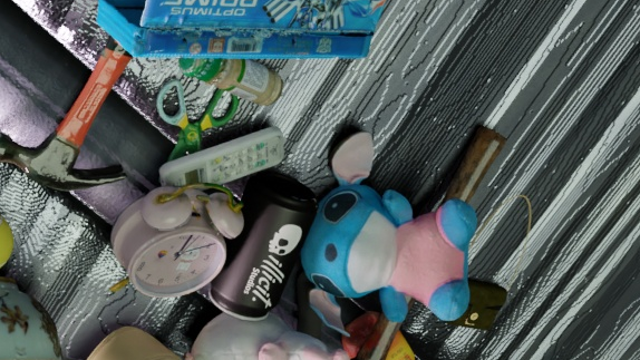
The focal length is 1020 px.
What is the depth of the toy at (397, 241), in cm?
110.6
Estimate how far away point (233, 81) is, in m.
0.974
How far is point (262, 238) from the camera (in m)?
1.051
